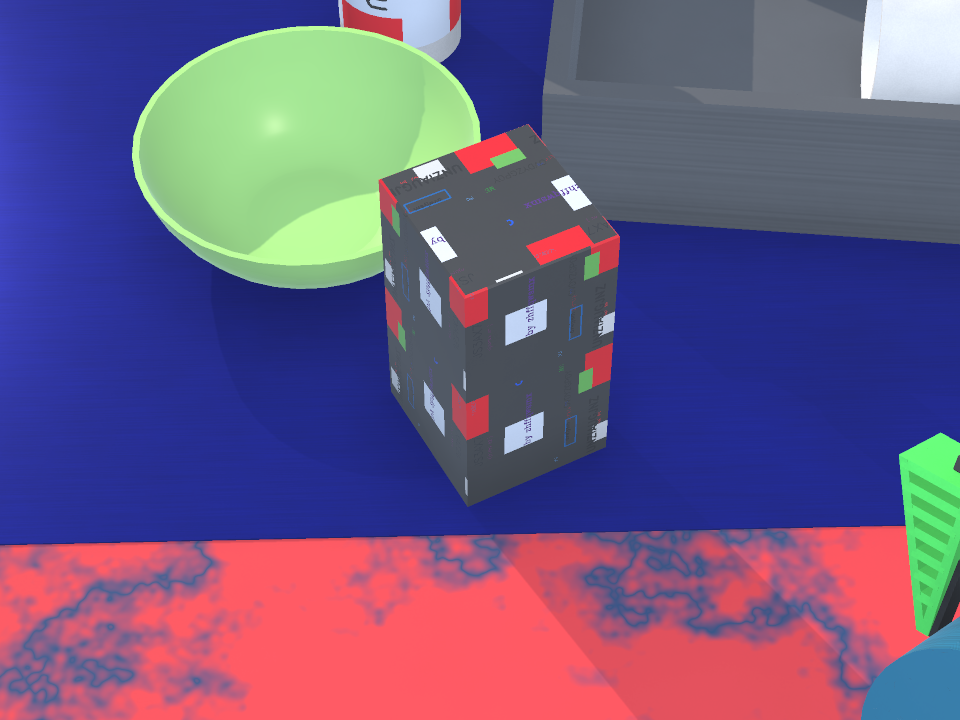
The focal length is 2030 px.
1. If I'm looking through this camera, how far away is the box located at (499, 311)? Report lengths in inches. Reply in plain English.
Close to 29.4 inches.
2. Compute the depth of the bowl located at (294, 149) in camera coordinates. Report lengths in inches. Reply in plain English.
It's about 37.7 inches away.
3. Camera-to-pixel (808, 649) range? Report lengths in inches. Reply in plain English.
The depth is 30.9 inches.
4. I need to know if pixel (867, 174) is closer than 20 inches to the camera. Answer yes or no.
no
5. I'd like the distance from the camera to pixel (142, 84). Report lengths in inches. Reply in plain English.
Estimated at 39.3 inches.
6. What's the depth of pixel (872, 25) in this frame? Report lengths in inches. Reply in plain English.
Depth: 39.0 inches.
